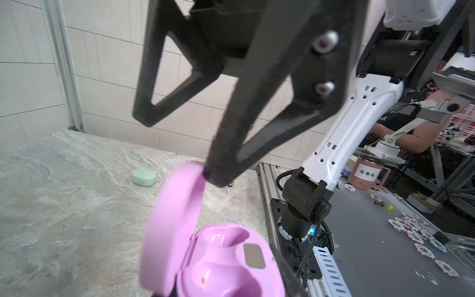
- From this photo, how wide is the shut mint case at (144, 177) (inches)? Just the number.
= 2.5
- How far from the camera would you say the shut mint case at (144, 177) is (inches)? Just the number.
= 17.1
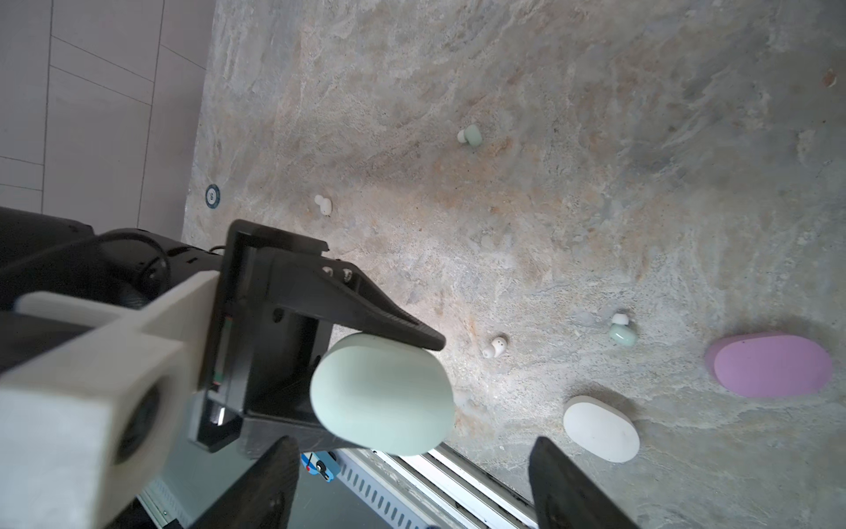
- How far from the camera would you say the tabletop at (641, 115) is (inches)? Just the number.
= 10.1
